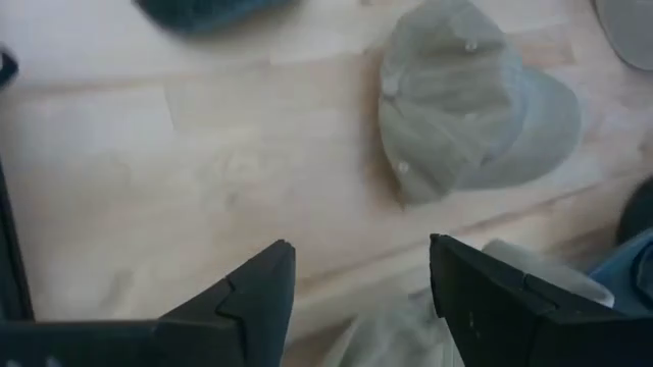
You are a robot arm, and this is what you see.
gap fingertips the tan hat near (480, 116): 18.9 centimetres.
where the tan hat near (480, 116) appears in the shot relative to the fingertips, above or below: Above.
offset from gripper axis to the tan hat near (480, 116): 10.4 centimetres to the right; 2.0 centimetres up.
